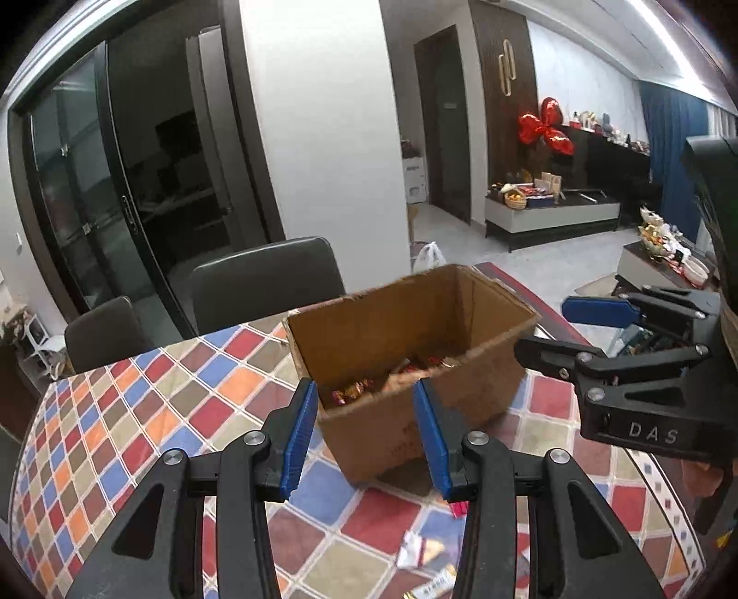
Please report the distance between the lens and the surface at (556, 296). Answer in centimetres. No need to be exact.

157 cm.

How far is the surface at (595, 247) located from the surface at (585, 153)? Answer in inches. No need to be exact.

41 in.

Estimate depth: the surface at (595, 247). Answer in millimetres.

2029 mm.

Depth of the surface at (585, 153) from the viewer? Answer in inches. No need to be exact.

76 in.

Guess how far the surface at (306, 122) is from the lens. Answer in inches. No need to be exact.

37 in.

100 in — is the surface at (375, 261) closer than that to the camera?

Yes.

